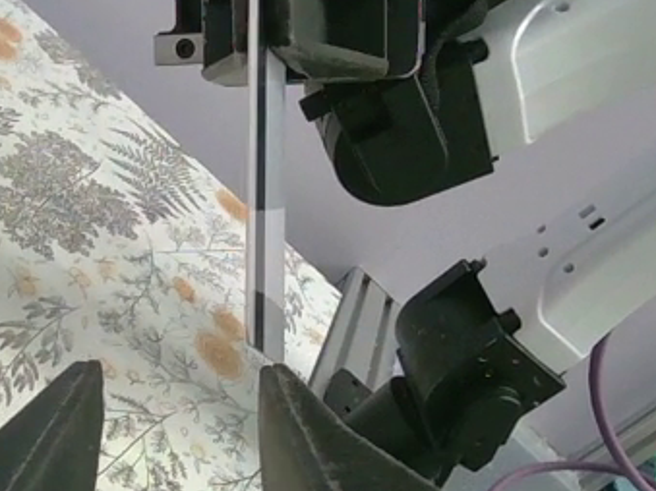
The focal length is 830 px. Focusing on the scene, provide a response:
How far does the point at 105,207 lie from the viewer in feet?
1.848

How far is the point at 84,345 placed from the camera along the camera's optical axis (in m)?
0.438

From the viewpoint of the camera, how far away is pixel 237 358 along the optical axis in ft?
1.791

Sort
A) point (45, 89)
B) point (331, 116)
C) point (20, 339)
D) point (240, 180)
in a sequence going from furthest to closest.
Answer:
point (240, 180)
point (45, 89)
point (20, 339)
point (331, 116)

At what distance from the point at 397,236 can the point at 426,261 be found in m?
0.037

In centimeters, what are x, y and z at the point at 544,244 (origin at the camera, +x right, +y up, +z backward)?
(11.2, 0.0, -46.6)

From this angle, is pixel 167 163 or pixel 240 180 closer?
pixel 167 163

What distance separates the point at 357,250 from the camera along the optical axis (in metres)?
0.832

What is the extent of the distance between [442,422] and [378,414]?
0.156 ft

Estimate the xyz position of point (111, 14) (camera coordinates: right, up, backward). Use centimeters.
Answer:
(-20.6, 21.9, -77.2)

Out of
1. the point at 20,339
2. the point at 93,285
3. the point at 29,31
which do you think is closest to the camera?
the point at 20,339

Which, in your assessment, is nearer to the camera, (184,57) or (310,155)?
(184,57)

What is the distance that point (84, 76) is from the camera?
27.46 inches

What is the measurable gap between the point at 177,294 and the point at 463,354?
19.5cm

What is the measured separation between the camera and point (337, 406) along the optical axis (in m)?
0.579

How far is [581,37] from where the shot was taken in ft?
1.179

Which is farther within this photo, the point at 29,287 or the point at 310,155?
the point at 310,155

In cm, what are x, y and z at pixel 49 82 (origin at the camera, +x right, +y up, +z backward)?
(-22.1, 13.0, -63.9)

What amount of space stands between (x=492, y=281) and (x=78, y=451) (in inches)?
15.22

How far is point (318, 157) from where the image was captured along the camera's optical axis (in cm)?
80.5

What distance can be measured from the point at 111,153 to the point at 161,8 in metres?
0.204

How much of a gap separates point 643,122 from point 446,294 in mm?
364

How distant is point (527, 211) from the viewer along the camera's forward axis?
80.0 centimetres
